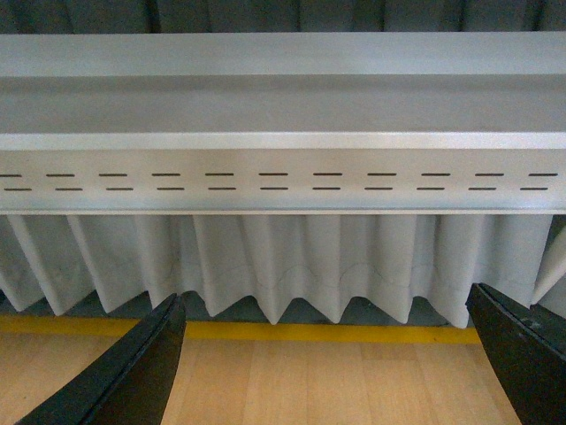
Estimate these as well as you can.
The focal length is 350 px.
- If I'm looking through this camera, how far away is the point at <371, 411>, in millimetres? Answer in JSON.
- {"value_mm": 655}
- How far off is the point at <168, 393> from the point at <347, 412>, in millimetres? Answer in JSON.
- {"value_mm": 669}
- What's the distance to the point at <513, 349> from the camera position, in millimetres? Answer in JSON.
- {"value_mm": 82}
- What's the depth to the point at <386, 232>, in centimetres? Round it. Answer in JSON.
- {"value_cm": 71}
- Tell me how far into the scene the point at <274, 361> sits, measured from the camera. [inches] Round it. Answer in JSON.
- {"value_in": 28}
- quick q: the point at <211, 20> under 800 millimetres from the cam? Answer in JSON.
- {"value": true}
